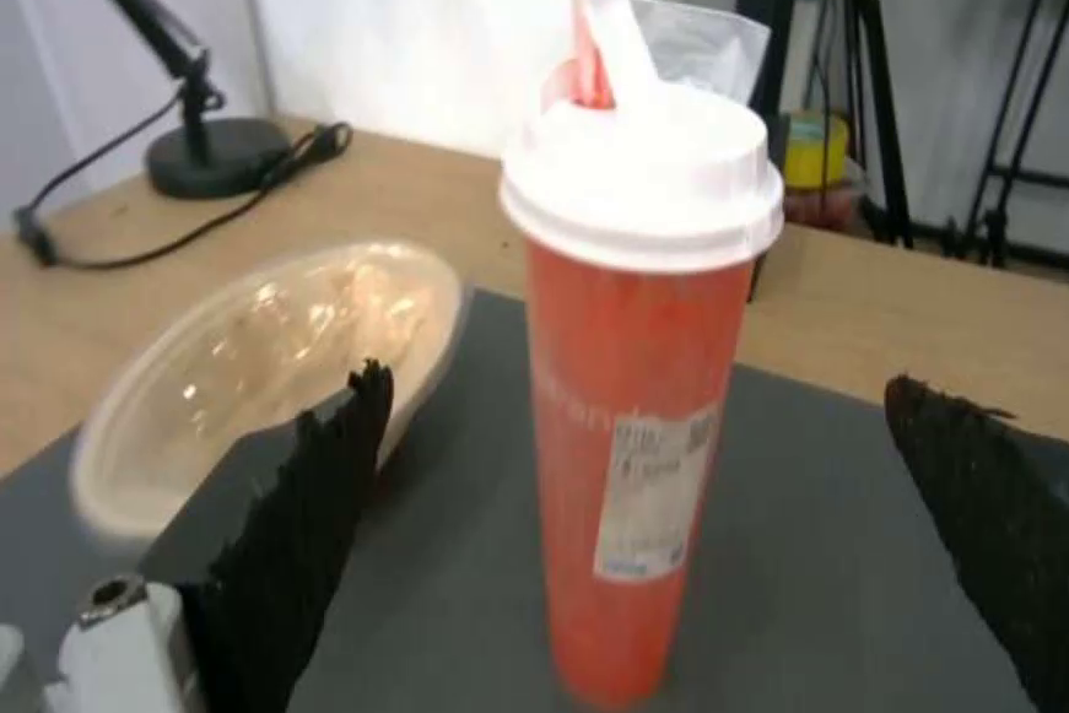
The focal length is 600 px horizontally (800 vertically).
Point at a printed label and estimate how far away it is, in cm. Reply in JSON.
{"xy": [657, 454], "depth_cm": 19.4}
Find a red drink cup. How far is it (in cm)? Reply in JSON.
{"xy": [648, 212], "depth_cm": 16.1}
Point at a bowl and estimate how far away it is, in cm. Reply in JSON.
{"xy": [271, 344], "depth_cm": 36.3}
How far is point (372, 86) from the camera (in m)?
0.757
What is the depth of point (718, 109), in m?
0.197
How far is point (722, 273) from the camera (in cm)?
16.9
